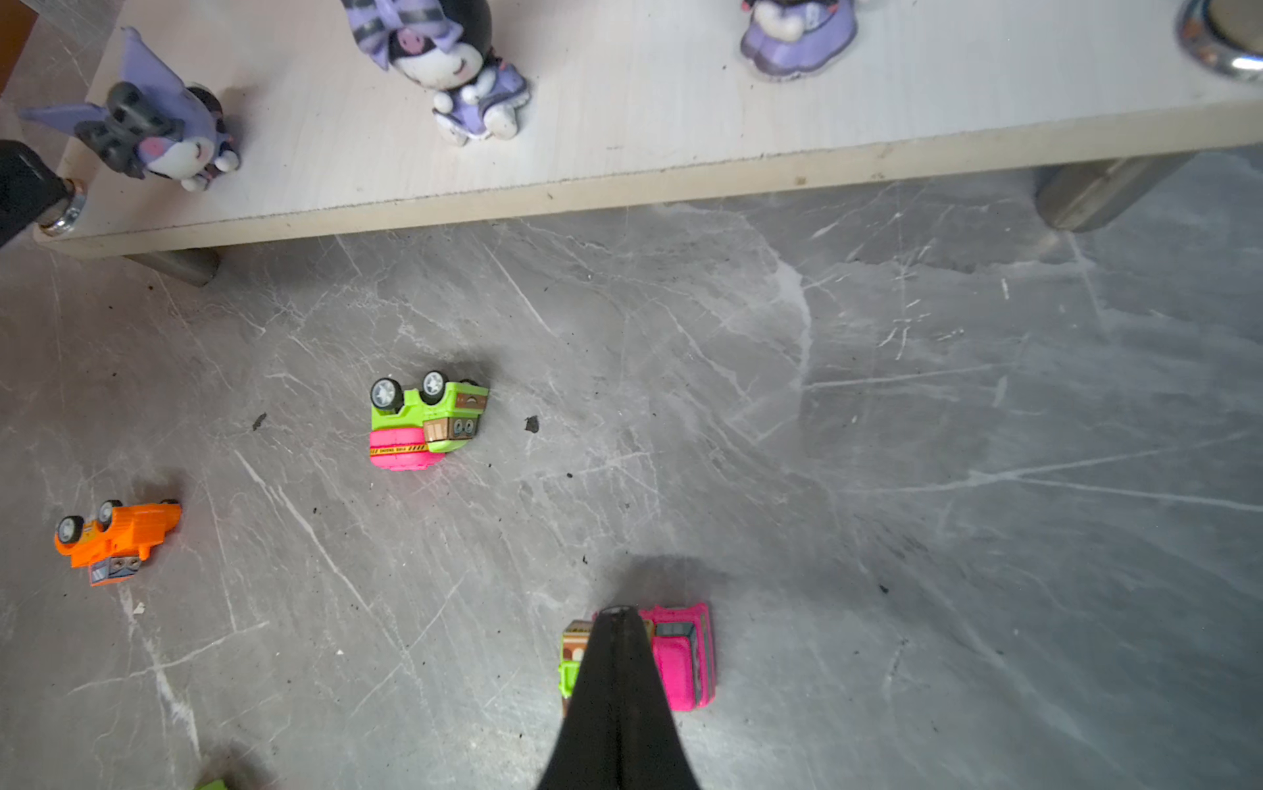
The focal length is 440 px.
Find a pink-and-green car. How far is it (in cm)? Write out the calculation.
Location: (423, 421)
Endpoints: (371, 420), (478, 420)
Span in pixels = 478 - 371 = 107 px
True span ~ 4.6 cm
Depth = focal length * true span / span in pixels = 440 * 4.6 / 107 = 18.9 cm
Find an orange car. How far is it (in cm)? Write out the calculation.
Location: (107, 544)
Endpoints: (107, 500), (136, 572)
Span in pixels = sqrt((136 - 107)**2 + (572 - 500)**2) = 78 px
True span ~ 3.9 cm
Depth = focal length * true span / span in pixels = 440 * 3.9 / 78 = 22.0 cm
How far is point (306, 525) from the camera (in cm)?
22.3
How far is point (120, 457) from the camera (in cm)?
27.0
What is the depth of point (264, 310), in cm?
26.6
